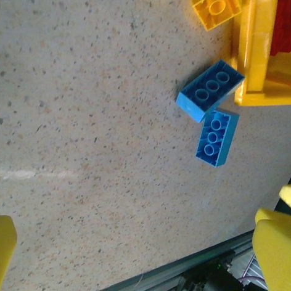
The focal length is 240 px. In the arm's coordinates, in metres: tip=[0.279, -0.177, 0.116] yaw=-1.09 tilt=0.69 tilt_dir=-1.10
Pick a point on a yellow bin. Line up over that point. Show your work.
Yellow bin: pixel (259, 51)
Where the gripper would land: (37, 138)
Error right in the picture ~ 0.204 m
Error up in the picture ~ 0.046 m
Picture right, in the arm's axes = (cos(yaw), sin(yaw)) = (cos(-1.09), sin(-1.09)) = (0.462, -0.887)
Picture up, in the arm's axes = (-sin(yaw), cos(yaw)) = (0.887, 0.462)
Move = error right * picture right + error up * picture up = 0.204 * (0.462, -0.887) + 0.046 * (0.887, 0.462) = (0.135, -0.160) m
Goal = tip + move = (0.279, -0.177) + (0.135, -0.160) = (0.414, -0.337) m
Length of the move = sqrt(0.135**2 + (-0.160)**2) = 0.209 m
Lined up before the move (within 0.02 m)? 0.209 >= 0.02, so no
